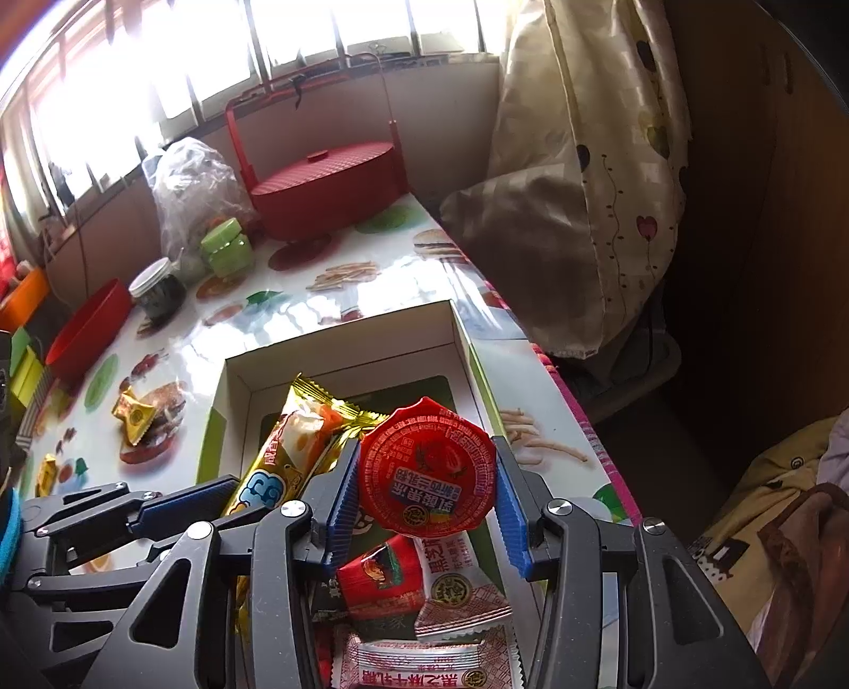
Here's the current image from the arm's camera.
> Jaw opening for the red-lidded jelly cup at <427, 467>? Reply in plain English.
It measures about 4.5 cm.
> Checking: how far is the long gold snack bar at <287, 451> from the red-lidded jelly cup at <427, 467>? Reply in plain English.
6.2 cm or so.
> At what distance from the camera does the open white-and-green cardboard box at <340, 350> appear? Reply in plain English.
Looks like 19.1 cm.
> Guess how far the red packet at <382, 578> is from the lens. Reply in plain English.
Maybe 10.8 cm.
